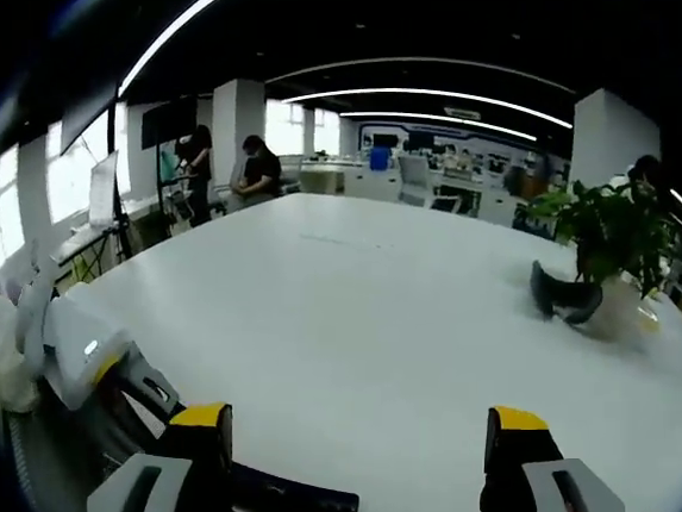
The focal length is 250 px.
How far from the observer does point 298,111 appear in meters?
4.617

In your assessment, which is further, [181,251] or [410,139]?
[410,139]

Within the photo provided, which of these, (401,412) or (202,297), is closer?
(401,412)

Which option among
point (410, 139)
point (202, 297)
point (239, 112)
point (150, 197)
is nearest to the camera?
point (202, 297)

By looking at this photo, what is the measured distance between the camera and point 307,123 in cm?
488.9

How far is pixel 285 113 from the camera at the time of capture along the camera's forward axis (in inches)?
172.49

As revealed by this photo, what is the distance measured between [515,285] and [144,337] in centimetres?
73.6

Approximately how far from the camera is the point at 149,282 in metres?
0.462

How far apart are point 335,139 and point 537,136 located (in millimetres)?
4260

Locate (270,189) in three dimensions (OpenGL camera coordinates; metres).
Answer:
(-0.680, 0.651, -2.322)

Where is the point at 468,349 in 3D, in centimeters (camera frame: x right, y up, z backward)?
(17.6, -12.5, -29.7)

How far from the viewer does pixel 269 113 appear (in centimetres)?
404.6

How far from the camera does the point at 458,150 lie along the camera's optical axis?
4288 mm

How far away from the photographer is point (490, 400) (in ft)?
0.705

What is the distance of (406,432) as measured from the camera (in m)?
0.193

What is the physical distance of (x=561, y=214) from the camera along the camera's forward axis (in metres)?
0.407

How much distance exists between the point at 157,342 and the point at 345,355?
0.956 feet

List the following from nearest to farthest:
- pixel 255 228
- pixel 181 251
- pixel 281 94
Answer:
pixel 181 251, pixel 255 228, pixel 281 94

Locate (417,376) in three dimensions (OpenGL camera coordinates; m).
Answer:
(0.089, -0.140, -0.260)

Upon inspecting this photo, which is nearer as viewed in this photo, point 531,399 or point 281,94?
point 531,399

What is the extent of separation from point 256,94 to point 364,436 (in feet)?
14.610

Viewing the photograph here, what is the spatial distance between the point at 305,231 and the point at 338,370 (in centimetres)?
51.8

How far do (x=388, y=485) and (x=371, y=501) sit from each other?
0.87 inches
